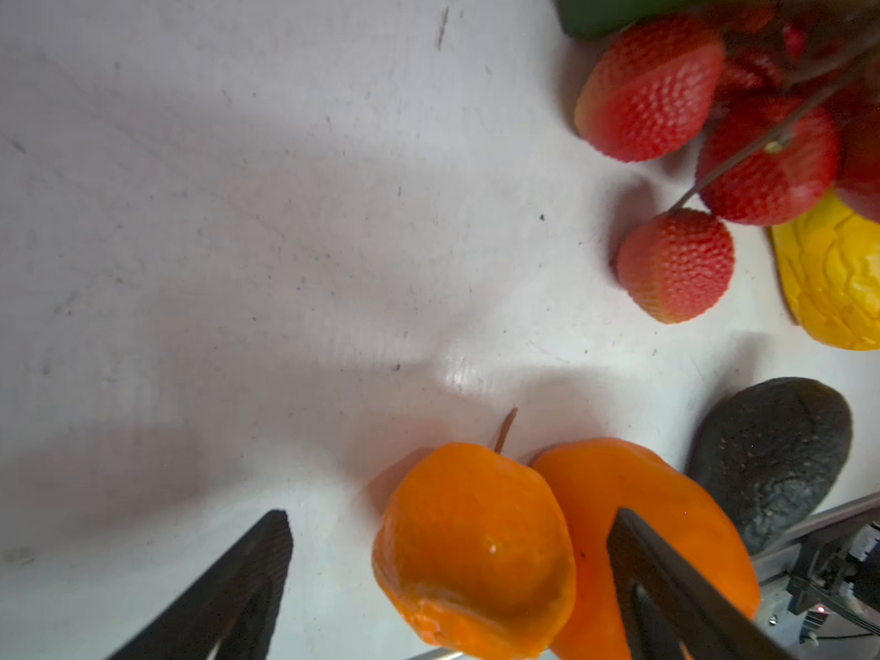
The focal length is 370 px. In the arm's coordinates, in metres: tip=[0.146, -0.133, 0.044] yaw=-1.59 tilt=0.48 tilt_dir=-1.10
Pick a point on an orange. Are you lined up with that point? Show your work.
Orange: at (472, 553)
Spot straight below the gripper: (440, 537)
Gap right in the image ≈ 0.005 m
Gap up in the image ≈ 0.000 m
Image right, in the arm's axes = (cos(yaw), sin(yaw)) = (cos(-1.59), sin(-1.59)) = (-0.019, -1.000)
Image up, in the arm's axes = (-sin(yaw), cos(yaw)) = (1.000, -0.019)
Move = gap right · image right + gap up · image up = 0.005 · (-0.019, -1.000) + 0.000 · (1.000, -0.019) = (0.000, -0.005) m
Goal = tip + move = (0.146, -0.133) + (0.000, -0.005) = (0.146, -0.138) m
Length of the move = √(0.000² + (-0.005)²) = 0.005 m
Lined up (within 0.02 m)? 0.005 < 0.02, so yes
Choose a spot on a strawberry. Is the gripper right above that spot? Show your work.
Strawberry: at (644, 102)
Spot straight below the gripper: (440, 537)
Gap right in the image ≈ 0.064 m
Gap up in the image ≈ 0.102 m
Image right, in the arm's axes = (cos(yaw), sin(yaw)) = (cos(-1.59), sin(-1.59)) = (-0.019, -1.000)
Image up, in the arm's axes = (-sin(yaw), cos(yaw)) = (1.000, -0.019)
Move = gap right · image right + gap up · image up = 0.064 · (-0.019, -1.000) + 0.102 · (1.000, -0.019) = (0.101, -0.066) m
Goal = tip + move = (0.146, -0.133) + (0.101, -0.066) = (0.247, -0.199) m
Length of the move = √(0.101² + (-0.066)²) = 0.121 m
Lined up (within 0.02 m)? 0.121 ≥ 0.02, so no
